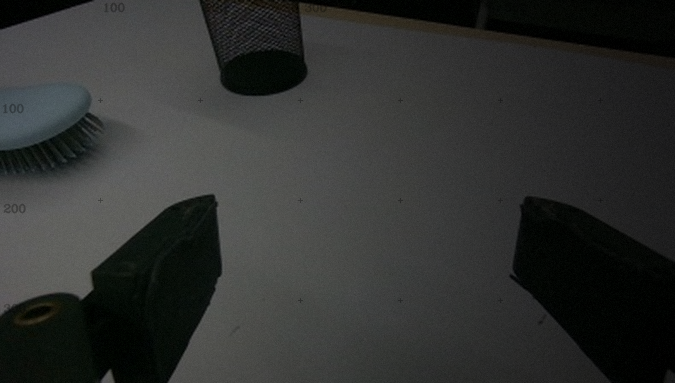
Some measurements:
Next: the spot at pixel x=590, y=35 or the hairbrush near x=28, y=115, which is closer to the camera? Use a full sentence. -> Between the spot at pixel x=590, y=35 and the hairbrush near x=28, y=115, the lens is nearest to the hairbrush near x=28, y=115.
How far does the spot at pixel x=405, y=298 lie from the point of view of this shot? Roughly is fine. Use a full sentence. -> In this image, the depth of the spot at pixel x=405, y=298 is roughly 184 mm.
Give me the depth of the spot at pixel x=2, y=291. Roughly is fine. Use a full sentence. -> Along the camera's viewing axis, the spot at pixel x=2, y=291 is 192 mm out.
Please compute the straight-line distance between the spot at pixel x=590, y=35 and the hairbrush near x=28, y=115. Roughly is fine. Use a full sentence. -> The spot at pixel x=590, y=35 and the hairbrush near x=28, y=115 are 1855 mm apart.
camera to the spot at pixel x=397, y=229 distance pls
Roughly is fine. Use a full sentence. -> The estimated depth of the spot at pixel x=397, y=229 from the camera is 215 mm.
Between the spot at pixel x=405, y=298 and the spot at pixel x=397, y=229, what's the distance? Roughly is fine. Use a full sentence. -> The direct distance between the spot at pixel x=405, y=298 and the spot at pixel x=397, y=229 works out to 44 mm.
